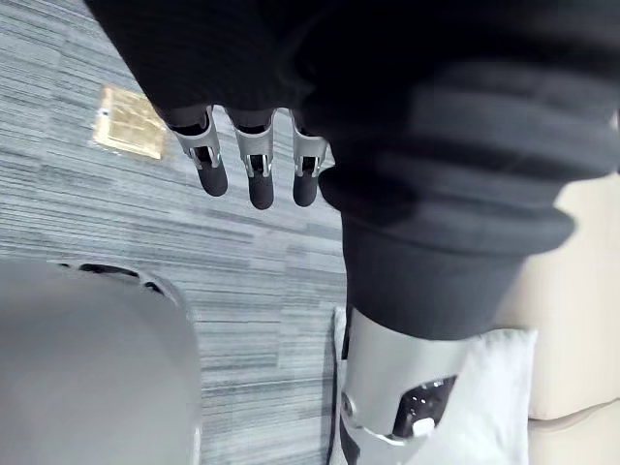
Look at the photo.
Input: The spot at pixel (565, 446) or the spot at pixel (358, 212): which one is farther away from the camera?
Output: the spot at pixel (565, 446)
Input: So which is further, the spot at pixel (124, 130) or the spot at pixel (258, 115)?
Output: the spot at pixel (124, 130)
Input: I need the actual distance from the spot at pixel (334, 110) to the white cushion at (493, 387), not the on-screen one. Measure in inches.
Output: 24.2 in
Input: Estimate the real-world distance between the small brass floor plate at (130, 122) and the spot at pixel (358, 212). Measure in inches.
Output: 23.3 in
